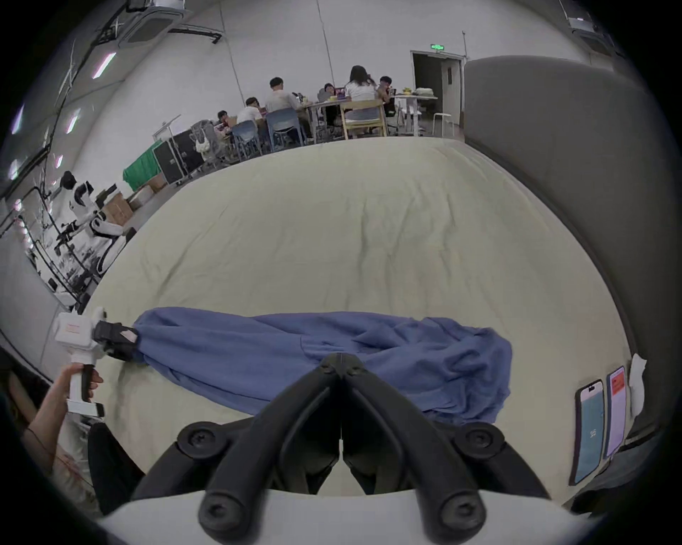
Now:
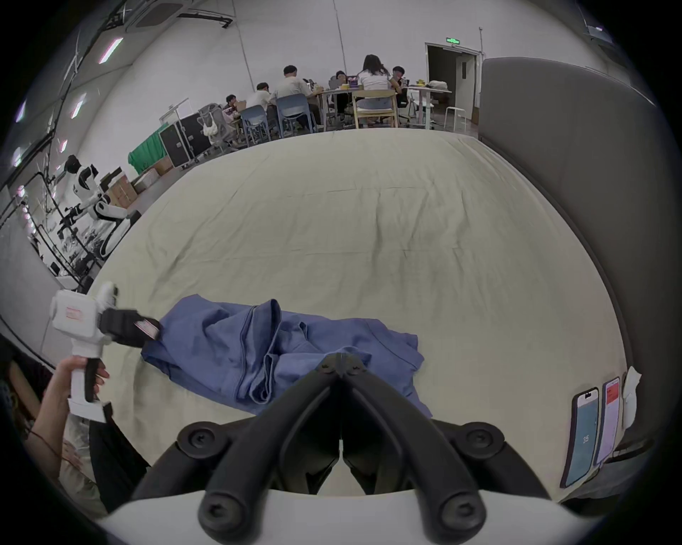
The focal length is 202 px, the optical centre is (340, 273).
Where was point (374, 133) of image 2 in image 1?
[362, 143]
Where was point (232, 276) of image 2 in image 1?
[223, 288]
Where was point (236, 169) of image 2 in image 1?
[228, 184]
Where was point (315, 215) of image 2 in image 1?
[303, 226]
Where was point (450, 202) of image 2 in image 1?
[436, 205]
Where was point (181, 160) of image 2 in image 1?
[175, 177]
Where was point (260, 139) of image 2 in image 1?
[252, 154]
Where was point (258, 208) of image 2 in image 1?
[248, 221]
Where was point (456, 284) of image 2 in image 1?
[444, 285]
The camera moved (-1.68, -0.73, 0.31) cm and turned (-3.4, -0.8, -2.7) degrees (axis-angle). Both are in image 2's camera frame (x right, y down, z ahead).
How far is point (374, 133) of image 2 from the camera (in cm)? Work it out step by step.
Match in image 1: (362, 143)
Lens distortion: too large to triangulate
Estimated depth ≈ 85.8 cm
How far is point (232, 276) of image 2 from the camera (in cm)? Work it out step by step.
Match in image 1: (223, 288)
Lens distortion: too large to triangulate
Estimated depth ≈ 34.9 cm
